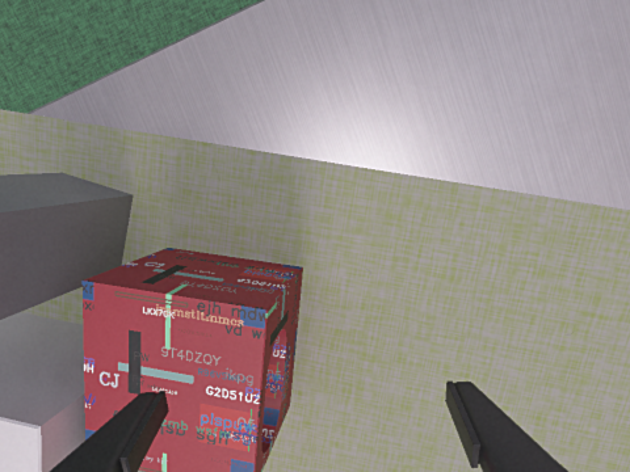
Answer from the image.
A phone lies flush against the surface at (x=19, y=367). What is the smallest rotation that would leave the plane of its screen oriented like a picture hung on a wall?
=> 0 deg
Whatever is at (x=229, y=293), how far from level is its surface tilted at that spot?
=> 90 deg
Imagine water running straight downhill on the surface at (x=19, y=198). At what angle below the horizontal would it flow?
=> 90 deg
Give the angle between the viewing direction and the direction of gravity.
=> 15 deg
